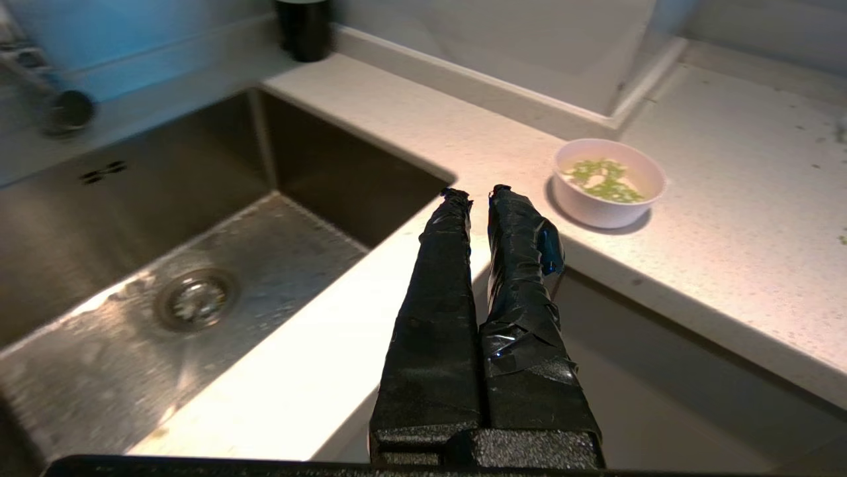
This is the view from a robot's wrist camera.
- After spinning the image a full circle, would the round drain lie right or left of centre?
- Left.
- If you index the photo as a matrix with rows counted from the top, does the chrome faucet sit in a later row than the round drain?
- No.
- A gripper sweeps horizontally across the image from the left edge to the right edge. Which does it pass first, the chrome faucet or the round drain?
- The chrome faucet.
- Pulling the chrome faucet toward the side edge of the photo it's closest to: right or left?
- Left.
